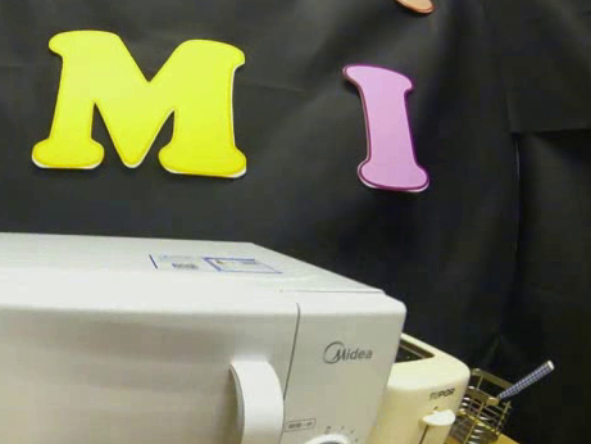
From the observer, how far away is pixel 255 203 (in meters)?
0.661

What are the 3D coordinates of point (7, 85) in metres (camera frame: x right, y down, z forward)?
(-0.421, -0.267, 0.494)

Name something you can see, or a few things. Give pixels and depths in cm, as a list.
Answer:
- closed white boxy microwave (44,388): 13.4 cm

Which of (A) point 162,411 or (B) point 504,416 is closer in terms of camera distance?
(A) point 162,411

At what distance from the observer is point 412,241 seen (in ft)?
2.523

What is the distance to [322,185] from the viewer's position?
0.702 metres

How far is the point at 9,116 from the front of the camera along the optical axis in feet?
1.624

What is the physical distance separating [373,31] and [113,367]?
2.896 ft

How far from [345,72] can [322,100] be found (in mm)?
98

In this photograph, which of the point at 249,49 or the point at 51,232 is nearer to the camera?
the point at 51,232

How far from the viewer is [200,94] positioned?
2.099 feet

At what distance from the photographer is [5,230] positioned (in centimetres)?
48.5

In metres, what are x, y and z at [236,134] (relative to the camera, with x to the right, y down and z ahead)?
(-0.090, -0.165, 0.662)

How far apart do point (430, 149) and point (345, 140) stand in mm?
203

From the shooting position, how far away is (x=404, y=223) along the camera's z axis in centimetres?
76.4

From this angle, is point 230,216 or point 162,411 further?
point 230,216

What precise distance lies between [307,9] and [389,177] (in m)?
0.415

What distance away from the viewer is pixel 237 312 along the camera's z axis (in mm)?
170
